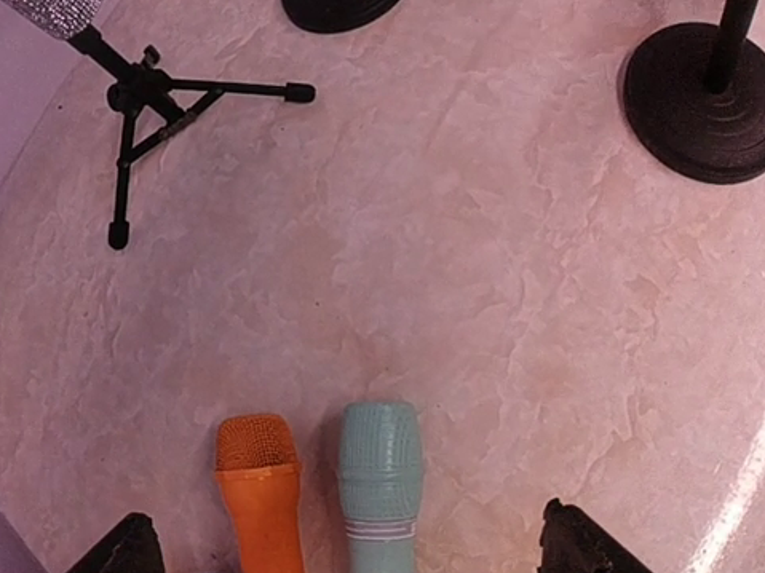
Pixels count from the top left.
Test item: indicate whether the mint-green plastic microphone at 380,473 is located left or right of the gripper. right
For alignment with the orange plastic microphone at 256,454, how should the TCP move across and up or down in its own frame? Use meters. left: 0.047 meters, then down: 0.128 meters
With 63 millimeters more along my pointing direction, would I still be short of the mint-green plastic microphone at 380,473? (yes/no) yes
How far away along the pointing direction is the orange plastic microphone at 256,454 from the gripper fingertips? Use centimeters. 14.9 centimeters
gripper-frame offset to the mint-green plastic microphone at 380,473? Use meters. right: 0.017 meters, then down: 0.119 meters, then forward: 0.127 meters
